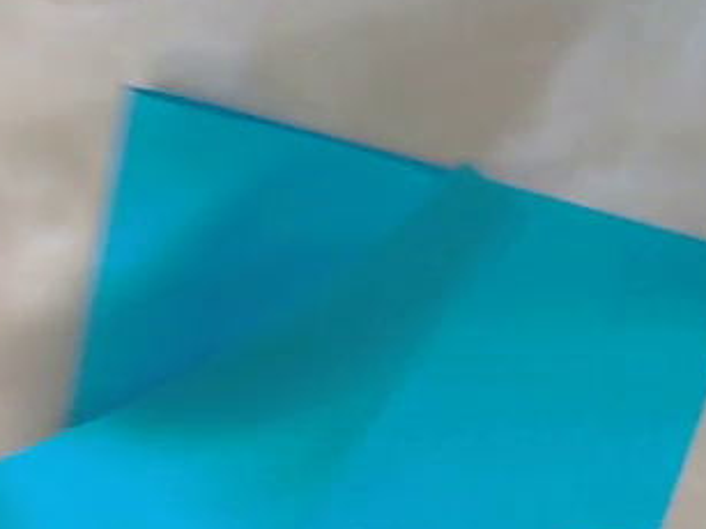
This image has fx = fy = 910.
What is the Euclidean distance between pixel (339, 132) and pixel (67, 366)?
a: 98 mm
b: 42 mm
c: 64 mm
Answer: c: 64 mm
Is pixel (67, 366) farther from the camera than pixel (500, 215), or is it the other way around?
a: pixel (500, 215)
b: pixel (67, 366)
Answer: b: pixel (67, 366)
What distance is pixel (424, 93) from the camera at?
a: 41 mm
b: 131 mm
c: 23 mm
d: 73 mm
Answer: b: 131 mm
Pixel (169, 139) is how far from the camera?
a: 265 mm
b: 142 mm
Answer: b: 142 mm
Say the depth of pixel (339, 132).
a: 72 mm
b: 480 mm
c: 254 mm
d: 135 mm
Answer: d: 135 mm
